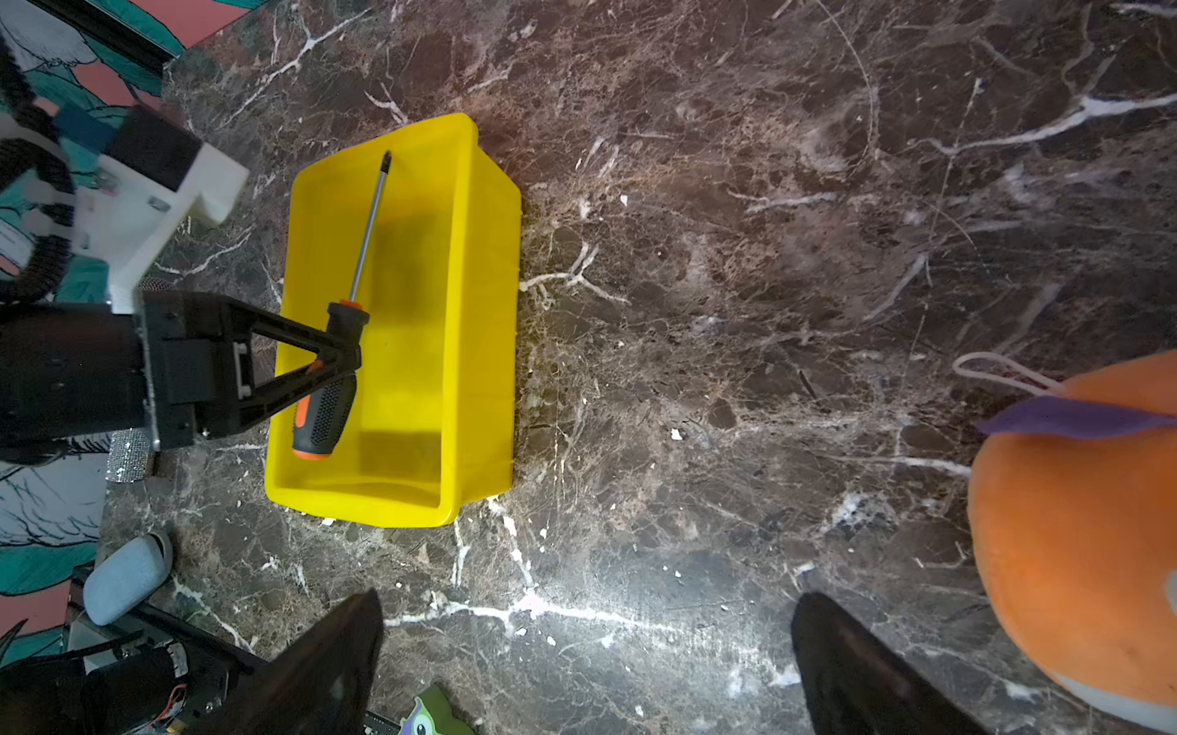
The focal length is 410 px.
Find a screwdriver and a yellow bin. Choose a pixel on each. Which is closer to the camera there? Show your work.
Screwdriver: pixel (320, 414), depth ≈ 25.5 cm
Yellow bin: pixel (423, 452), depth ≈ 33.0 cm
Comparison: 25.5 < 33.0
Closer to the camera: screwdriver
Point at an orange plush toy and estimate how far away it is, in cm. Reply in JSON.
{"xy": [1073, 488], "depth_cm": 12.7}
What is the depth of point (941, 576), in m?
0.198
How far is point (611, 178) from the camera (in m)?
0.289
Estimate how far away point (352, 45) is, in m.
0.425
